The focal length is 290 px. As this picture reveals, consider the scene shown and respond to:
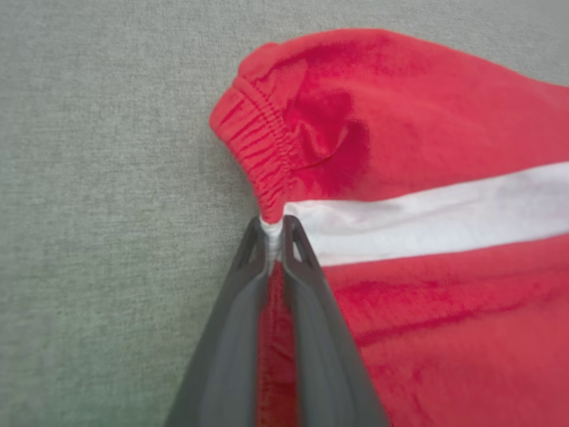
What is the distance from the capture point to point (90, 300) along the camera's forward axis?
9.3 cm

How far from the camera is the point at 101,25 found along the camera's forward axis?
0.138m

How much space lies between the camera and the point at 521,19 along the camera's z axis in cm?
23.3

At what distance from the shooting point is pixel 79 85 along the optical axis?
12.1 cm

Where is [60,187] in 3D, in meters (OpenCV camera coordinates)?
(-0.082, -0.009, 0.103)

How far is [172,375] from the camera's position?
0.299 feet

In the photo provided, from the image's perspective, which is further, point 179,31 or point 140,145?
point 179,31

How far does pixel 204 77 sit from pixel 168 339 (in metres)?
0.112

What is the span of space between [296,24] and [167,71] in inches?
3.22

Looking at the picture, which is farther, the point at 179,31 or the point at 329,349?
the point at 179,31

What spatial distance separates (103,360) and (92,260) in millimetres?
32

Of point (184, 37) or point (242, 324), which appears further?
point (184, 37)

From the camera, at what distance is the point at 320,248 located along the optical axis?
0.105 m

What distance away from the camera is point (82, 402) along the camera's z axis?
0.084 m

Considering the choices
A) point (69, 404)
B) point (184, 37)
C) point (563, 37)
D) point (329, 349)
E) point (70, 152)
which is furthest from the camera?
point (563, 37)

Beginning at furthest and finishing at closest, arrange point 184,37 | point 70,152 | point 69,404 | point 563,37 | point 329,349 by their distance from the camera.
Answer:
point 563,37
point 184,37
point 70,152
point 69,404
point 329,349

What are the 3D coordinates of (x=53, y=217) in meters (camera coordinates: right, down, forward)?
(-0.081, 0.001, 0.099)

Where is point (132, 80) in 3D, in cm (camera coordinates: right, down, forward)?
(-6.8, -5.9, 12.6)

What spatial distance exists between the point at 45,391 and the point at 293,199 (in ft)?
0.317

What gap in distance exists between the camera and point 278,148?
103 mm

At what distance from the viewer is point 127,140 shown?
11.5 centimetres

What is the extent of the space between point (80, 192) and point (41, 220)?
0.051 feet

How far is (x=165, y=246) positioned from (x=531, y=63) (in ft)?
0.884
